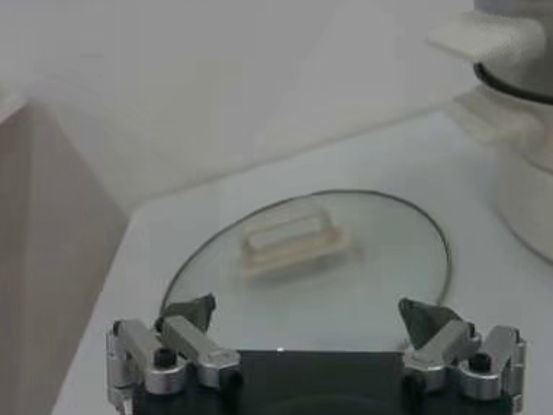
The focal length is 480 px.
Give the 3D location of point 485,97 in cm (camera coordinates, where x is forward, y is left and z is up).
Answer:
(34.8, -15.6, 8.2)

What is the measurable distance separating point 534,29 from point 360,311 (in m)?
0.246

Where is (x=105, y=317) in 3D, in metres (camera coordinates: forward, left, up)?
(0.511, 0.180, -0.115)

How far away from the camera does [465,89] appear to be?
675 mm

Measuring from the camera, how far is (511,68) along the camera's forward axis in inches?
12.29

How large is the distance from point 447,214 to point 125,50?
0.452m

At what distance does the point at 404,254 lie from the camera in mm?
444

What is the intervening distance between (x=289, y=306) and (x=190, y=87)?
1.181 feet

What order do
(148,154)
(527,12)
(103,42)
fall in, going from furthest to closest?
(148,154), (103,42), (527,12)

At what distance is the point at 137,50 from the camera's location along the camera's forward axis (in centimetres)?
62.5

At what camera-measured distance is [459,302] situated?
37.7 cm

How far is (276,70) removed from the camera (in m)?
0.648

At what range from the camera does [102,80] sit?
0.642m

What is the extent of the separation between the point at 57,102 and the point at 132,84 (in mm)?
107

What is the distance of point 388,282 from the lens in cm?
42.0

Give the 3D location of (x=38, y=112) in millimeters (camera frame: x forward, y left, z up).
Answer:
(658, 327, 131)

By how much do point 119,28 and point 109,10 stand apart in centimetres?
2.3

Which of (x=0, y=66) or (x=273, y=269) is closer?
(x=273, y=269)

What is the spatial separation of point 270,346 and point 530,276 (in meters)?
0.217

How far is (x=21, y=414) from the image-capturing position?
0.942m

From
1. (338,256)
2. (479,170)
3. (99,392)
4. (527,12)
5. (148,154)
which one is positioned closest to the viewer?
(527,12)

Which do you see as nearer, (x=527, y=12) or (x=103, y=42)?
(x=527, y=12)
